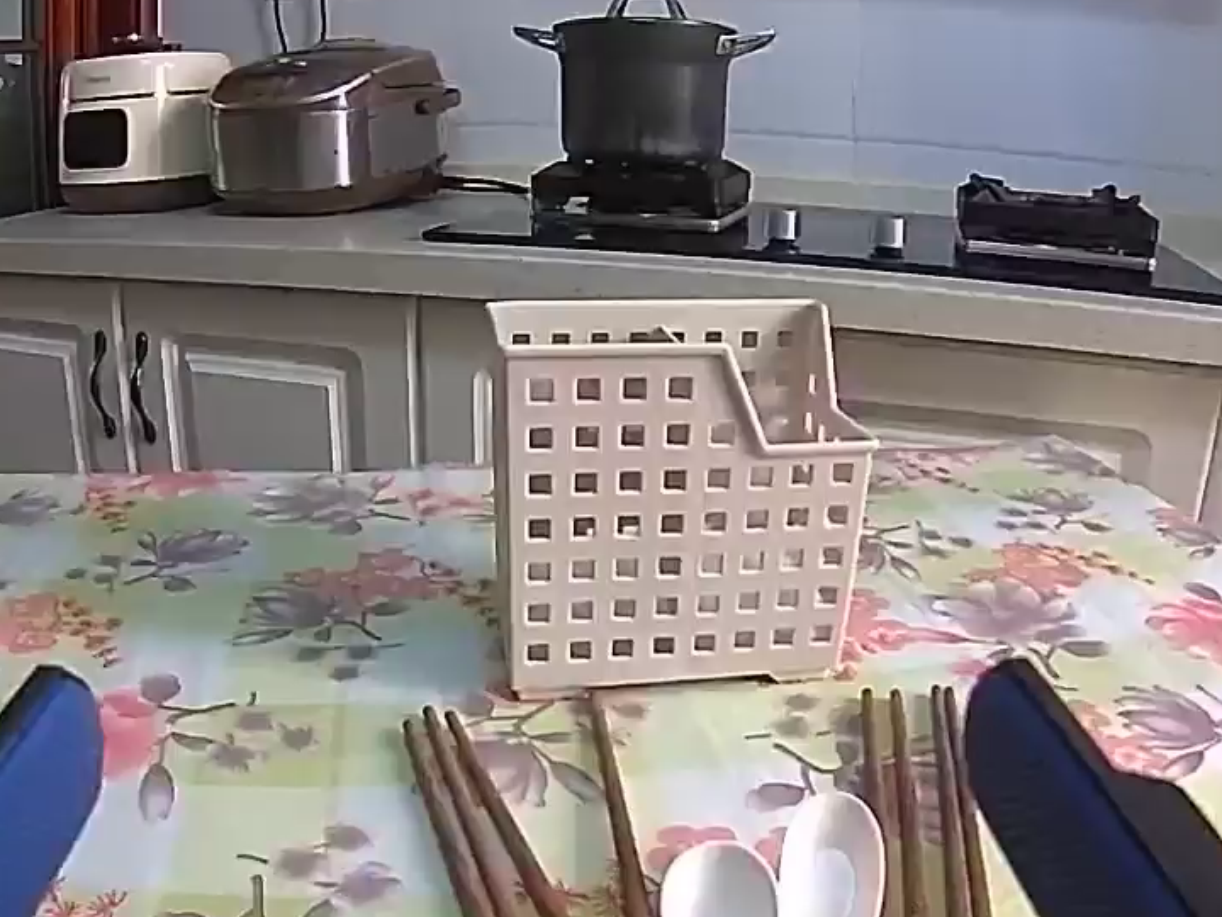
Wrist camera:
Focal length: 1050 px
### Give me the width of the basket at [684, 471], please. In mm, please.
145 mm

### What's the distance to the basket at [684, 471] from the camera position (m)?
0.388 m

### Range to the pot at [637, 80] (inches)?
42.6 in

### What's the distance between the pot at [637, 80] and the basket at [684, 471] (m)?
0.780 m

